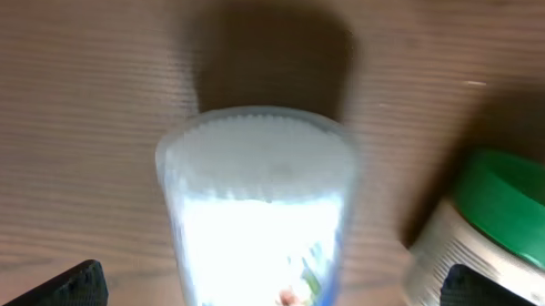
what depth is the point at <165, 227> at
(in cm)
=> Roughly 21.3 cm
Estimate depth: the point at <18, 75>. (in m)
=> Roughly 0.174 m
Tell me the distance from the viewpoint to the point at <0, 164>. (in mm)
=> Roughly 196 mm
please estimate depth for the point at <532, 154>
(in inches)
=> Roughly 7.3 in
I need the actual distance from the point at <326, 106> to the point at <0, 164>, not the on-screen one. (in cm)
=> Roughly 17.9 cm
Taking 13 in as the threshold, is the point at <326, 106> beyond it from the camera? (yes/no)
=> No
